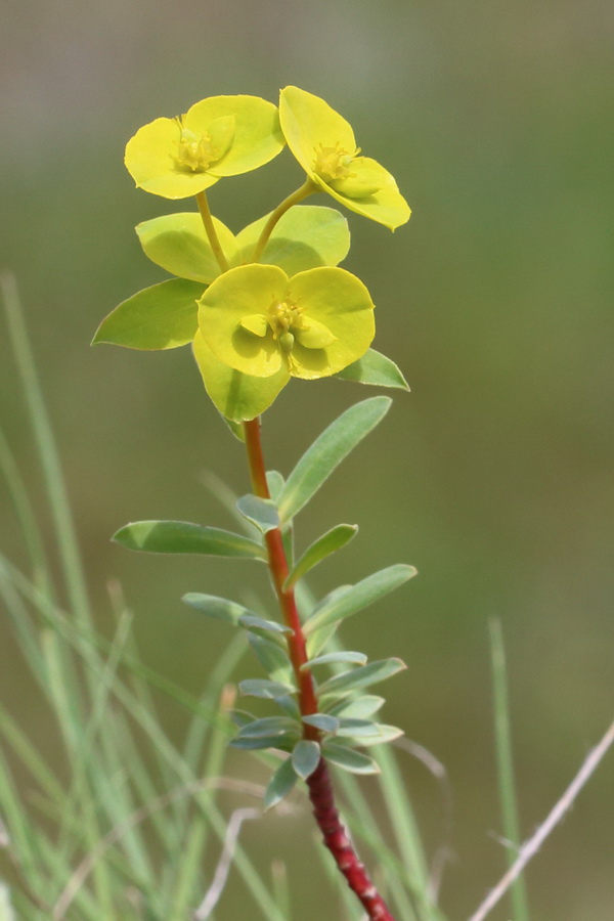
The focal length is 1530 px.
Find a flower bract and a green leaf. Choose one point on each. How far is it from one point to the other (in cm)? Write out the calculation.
Flower bract: pixel (287, 321), depth: about 17.8 cm
Green leaf: pixel (185, 539), depth: about 19.2 cm
Gap in the image plane: about 2.9 cm
Depth gap = 19.2 - 17.8 = 1.4 cm
Straight-line distance = sqrt(gap in the image plane^2 + depth gap^2) = sqrt(2.9^2 + 1.4^2) = 3.2 cm
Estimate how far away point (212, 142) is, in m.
0.183
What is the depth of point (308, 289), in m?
0.179
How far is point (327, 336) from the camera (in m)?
0.178
